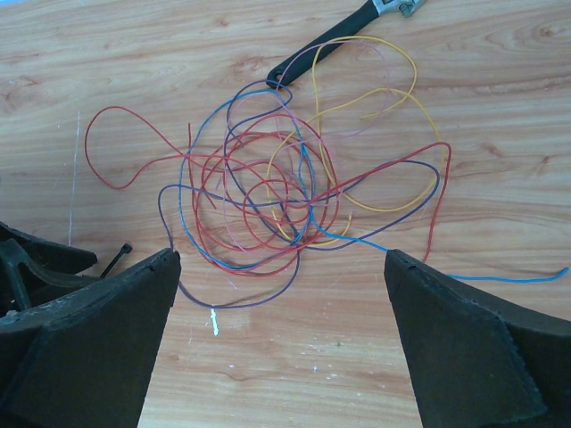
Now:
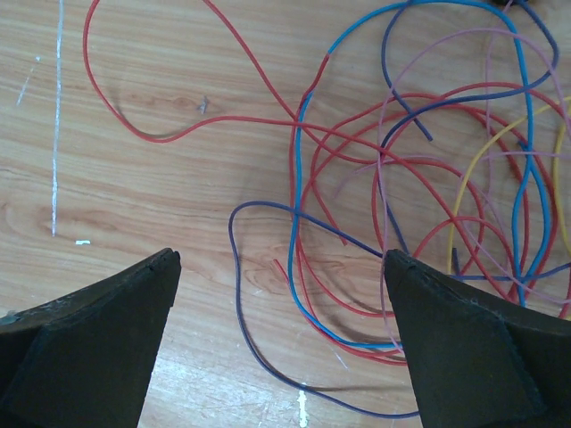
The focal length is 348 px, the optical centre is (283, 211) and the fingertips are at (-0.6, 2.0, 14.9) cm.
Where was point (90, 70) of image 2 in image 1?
[90, 163]
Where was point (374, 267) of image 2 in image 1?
[241, 225]
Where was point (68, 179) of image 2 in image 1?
[78, 220]
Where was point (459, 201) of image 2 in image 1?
[268, 172]
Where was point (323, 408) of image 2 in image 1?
[226, 318]
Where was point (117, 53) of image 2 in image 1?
[102, 152]
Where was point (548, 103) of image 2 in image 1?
[303, 123]
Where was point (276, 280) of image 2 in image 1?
[191, 246]
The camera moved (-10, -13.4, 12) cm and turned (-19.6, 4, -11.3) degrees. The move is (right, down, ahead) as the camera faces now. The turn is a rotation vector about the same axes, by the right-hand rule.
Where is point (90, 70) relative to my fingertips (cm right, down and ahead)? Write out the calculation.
In image 1: (90, 163)
Lens distortion: small
Without the rotation = (90, 163) rotated by (19.6, -4, 11.3) degrees = (55, -24)
Parallax in y = -24 - 70 = -94 px
Pixels from centre = -24 - 211 = -235 px
Depth = (focal length · move down - pixels from centre · move ahead) / parallax = (348 · (-13.4) - (-235) · 12) / (-94) = (-4663.2 - (-2820)) / (-94) = -1843.2 / (-94) = 19.6 cm
Right of the camera = (x - centre x) · depth / focal length = (90 - 283) · 19.6 / 348 = -10.9 cm
Down from the camera = (y - centre y) · depth / focal length = (70 - 211) · 19.6 / 348 = -7.9 cm
Offset = (right, down, depth) - fingertips = (-10.9, -7.9, 19.6) - (-0.6, 2.0, 14.9) = (-10.3, -9.9, 4.7) cm
Between the fingers? no
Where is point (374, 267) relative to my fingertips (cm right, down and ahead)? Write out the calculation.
In image 1: (241, 225)
Lens distortion: small
Without the rotation = (241, 225) rotated by (19.6, -4, 11.3) degrees = (223, 91)
Parallax in y = 91 - 267 = -176 px
Pixels from centre = 91 - 211 = -120 px
Depth = (focal length · move down - pixels from centre · move ahead) / parallax = (348 · (-13.4) - (-120) · 12) / (-176) = (-4663.2 - (-1440)) / (-176) = -3223.2 / (-176) = 18.3 cm
Right of the camera = (x - centre x) · depth / focal length = (374 - 283) · 18.3 / 348 = 4.8 cm
Down from the camera = (y - centre y) · depth / focal length = (267 - 211) · 18.3 / 348 = 2.9 cm
Offset = (right, down, depth) - fingertips = (4.8, 2.9, 18.3) - (-0.6, 2.0, 14.9) = (5.4, 0.9, 3.4) cm
Between the fingers? no
